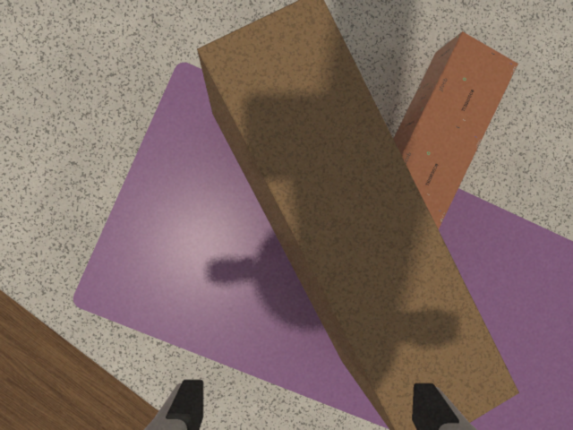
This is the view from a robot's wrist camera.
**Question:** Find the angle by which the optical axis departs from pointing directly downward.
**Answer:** about 6 degrees

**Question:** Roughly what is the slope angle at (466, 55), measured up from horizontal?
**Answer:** about 0 degrees

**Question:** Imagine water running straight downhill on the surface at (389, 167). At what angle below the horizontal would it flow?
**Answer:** about 0 degrees

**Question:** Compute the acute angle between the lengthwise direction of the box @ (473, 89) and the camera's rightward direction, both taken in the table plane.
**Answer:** about 63 degrees

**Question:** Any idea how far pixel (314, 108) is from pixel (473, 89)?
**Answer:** about 0.19 m

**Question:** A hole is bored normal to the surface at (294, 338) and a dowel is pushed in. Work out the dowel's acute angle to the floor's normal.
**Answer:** about 0 degrees

